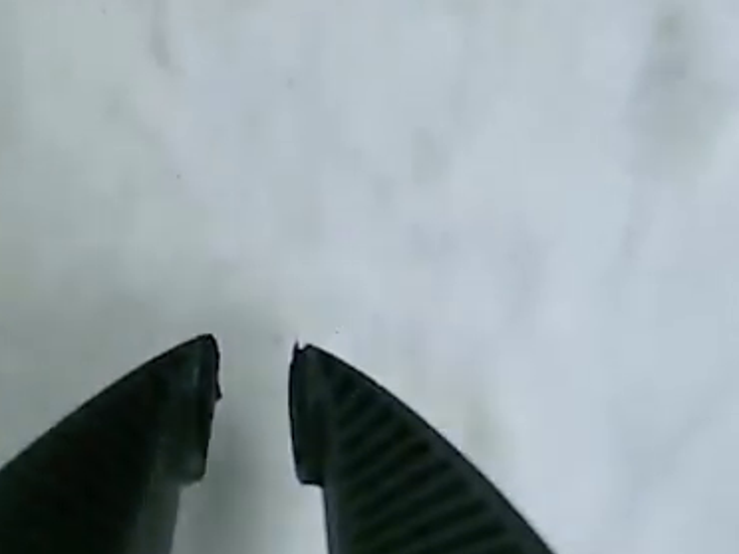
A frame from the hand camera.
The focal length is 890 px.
Of the spot at pixel [106, 511] and the spot at pixel [257, 247], the one farther from the camera is the spot at pixel [257, 247].
The estimated depth of the spot at pixel [120, 400] from the camera is 11.6 cm.
The camera's distance to the spot at pixel [541, 443] comes out to 14.9 cm.
The camera sees the spot at pixel [132, 36] at a depth of 15.4 cm.
In camera coordinates, the spot at pixel [80, 261] has a depth of 14.9 cm.
The estimated depth of the spot at pixel [74, 247] from the camera is 15.0 cm.
In the real scene, the spot at pixel [120, 400] and the spot at pixel [541, 443] are separated by 7.0 cm, point to point.
